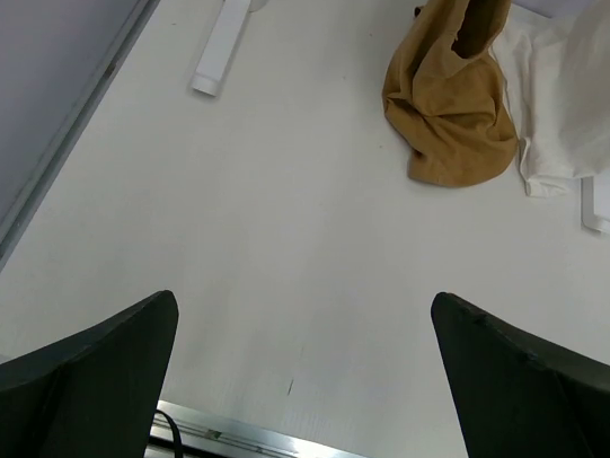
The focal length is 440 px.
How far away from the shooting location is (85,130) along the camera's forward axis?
0.470m

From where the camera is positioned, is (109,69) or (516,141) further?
(516,141)

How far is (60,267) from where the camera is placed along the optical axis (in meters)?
0.409

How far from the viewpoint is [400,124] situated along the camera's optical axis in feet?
1.794

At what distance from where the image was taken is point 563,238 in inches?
21.38

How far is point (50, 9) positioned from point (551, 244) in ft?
1.979

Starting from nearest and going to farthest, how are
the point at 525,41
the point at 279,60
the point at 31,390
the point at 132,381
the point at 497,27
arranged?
the point at 31,390
the point at 132,381
the point at 497,27
the point at 279,60
the point at 525,41

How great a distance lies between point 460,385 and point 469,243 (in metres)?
0.415

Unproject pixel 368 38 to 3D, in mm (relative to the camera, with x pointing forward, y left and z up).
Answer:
(607, -87, 260)

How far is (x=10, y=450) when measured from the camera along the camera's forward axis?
0.067 m

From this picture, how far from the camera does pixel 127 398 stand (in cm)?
10.9

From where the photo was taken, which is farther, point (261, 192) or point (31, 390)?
point (261, 192)

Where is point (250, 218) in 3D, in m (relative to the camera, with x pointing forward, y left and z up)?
(0.467, 0.057, 0.011)

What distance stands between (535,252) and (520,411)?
49.6 centimetres

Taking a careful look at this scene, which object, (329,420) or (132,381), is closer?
(132,381)

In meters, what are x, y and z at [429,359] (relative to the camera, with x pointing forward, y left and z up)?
(0.446, -0.128, -0.135)

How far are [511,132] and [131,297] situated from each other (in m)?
0.507

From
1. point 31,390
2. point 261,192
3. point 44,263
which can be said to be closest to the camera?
point 31,390

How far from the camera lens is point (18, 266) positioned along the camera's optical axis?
403mm

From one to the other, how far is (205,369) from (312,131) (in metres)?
0.294

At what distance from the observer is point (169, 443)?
37.1cm

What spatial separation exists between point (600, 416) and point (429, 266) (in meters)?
0.434

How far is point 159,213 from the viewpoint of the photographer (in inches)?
17.69
